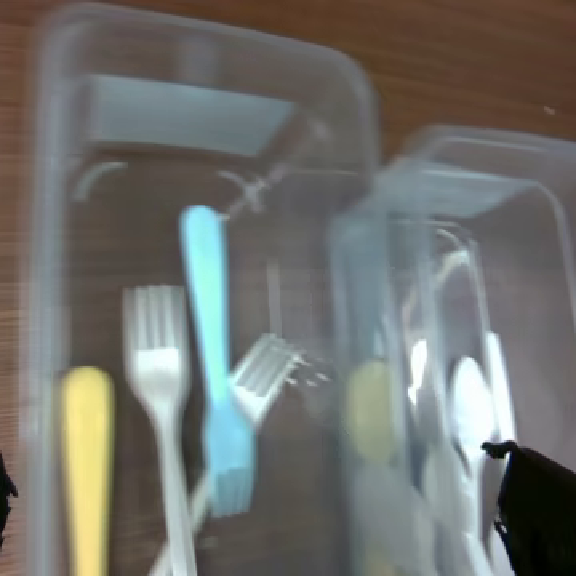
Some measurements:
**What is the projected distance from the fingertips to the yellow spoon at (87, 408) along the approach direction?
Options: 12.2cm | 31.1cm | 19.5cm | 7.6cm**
12.2cm

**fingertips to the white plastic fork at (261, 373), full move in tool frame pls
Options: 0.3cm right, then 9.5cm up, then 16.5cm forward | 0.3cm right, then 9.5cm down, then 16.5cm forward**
0.3cm right, then 9.5cm down, then 16.5cm forward

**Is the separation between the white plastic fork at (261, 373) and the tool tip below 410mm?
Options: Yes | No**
Yes

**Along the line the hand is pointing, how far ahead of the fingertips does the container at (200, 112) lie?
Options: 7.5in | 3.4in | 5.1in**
7.5in

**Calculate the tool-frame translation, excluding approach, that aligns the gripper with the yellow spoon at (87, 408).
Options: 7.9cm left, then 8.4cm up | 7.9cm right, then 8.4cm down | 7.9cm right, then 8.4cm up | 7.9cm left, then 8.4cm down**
7.9cm left, then 8.4cm down

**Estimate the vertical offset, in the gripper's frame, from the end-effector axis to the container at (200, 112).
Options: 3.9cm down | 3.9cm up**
3.9cm up

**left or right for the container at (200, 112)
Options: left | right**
left

